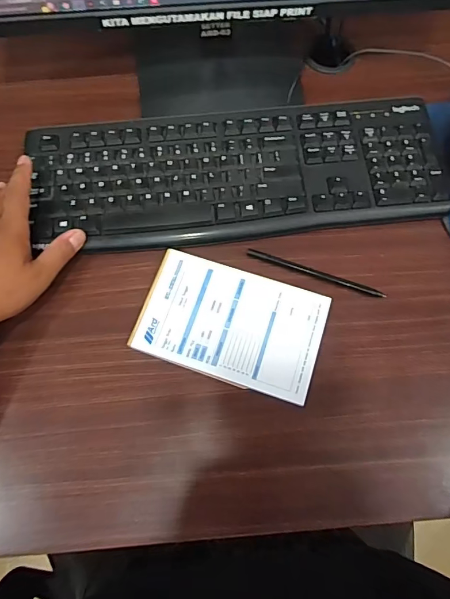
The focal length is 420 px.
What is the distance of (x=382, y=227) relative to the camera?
43.0 centimetres

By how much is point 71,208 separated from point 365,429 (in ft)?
1.14

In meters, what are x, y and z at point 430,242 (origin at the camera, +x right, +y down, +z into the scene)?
(0.212, -0.059, 0.428)

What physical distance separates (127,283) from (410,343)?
0.28m

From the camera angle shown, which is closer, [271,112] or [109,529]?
[109,529]

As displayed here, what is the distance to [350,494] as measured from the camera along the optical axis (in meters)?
0.34

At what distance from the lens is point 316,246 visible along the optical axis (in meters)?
0.43

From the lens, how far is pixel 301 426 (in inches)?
14.32

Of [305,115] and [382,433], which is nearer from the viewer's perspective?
[382,433]

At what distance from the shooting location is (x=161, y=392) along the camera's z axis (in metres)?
0.38

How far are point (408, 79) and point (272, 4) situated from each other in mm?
194

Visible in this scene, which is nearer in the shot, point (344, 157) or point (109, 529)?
point (109, 529)

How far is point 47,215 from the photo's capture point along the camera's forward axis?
0.42 meters

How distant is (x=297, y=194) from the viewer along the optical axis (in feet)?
1.39

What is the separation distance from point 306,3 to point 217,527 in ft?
1.67

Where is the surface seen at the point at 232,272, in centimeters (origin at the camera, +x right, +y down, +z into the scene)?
(0.7, -2.7, 41.0)

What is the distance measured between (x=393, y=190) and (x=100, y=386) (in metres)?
0.35

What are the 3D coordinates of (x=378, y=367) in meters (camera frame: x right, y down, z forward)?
(0.140, 0.062, 0.381)

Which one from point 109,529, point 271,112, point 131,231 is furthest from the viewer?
point 271,112

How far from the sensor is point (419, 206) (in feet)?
1.39

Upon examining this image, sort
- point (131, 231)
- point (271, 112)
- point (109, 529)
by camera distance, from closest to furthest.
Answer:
point (109, 529)
point (131, 231)
point (271, 112)

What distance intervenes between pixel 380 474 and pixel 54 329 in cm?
32.0

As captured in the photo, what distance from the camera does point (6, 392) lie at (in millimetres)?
378
